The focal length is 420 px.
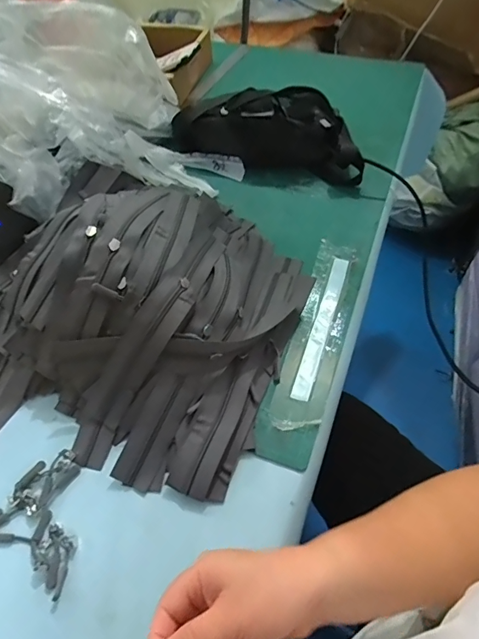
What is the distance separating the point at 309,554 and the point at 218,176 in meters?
0.55

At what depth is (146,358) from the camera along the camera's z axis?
41.9 cm

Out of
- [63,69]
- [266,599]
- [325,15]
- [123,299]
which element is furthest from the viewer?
[325,15]

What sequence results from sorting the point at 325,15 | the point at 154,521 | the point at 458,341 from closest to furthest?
the point at 154,521 → the point at 458,341 → the point at 325,15

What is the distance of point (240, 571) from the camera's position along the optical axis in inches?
11.39

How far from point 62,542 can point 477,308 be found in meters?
1.25

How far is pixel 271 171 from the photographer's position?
677 mm

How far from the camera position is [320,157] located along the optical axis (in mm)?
671

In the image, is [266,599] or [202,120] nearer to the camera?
[266,599]

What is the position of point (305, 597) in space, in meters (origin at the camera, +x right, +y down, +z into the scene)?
(0.044, 0.186, 0.284)

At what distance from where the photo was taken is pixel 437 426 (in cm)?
116.5

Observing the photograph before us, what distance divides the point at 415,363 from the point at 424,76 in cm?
74.4

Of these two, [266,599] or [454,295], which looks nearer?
[266,599]

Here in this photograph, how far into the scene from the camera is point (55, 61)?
548mm

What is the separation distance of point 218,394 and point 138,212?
0.22 m

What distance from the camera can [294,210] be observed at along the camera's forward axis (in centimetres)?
62.8

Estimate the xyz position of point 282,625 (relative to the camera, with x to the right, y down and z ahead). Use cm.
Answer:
(2.8, 19.9, 27.6)

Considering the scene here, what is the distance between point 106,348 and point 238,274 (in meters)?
0.18

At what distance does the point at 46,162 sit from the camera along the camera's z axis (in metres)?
0.58

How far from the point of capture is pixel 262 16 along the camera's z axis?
157.3cm

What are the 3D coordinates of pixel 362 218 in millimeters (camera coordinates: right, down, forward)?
(178, -146, 615)

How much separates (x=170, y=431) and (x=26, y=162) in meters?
0.40

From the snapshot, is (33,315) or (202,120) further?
(202,120)
